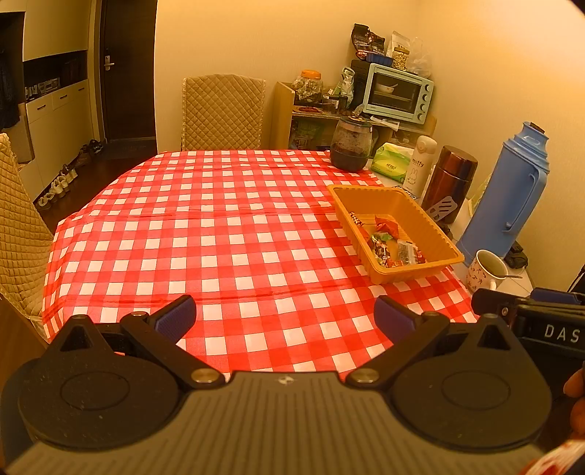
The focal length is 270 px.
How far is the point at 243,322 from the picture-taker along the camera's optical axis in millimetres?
378

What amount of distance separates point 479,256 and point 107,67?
11.906 ft

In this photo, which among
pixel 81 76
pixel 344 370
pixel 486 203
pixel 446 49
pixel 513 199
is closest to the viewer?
pixel 344 370

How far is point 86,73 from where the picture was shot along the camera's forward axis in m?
2.096

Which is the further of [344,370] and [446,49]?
[446,49]

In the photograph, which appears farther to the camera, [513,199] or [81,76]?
[81,76]

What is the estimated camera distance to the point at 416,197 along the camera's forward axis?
766 mm

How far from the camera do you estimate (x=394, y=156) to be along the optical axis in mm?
838

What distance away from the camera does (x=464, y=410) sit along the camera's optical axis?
0.040 meters

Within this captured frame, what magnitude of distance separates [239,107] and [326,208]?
3.129 ft

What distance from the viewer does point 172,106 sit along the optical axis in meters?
1.416

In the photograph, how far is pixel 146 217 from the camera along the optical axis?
53.8cm

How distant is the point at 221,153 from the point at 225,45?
91.6 centimetres

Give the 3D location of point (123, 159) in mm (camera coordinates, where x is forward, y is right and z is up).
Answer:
(2448, -1695, 744)

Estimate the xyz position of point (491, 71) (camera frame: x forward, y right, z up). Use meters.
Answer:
(0.859, 1.001, 0.768)

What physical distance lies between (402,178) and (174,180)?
69.9cm

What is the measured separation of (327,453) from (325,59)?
176.9 cm

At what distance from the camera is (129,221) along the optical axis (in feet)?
1.713

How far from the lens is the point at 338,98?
130.5 cm

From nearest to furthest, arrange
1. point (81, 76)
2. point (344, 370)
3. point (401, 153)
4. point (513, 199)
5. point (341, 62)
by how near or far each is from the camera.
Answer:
point (344, 370), point (513, 199), point (401, 153), point (341, 62), point (81, 76)

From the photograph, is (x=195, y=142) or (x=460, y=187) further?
(x=195, y=142)

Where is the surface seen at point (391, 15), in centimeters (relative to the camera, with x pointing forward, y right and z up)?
(126.6, 69.6, 140.1)

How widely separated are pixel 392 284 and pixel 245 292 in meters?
0.263
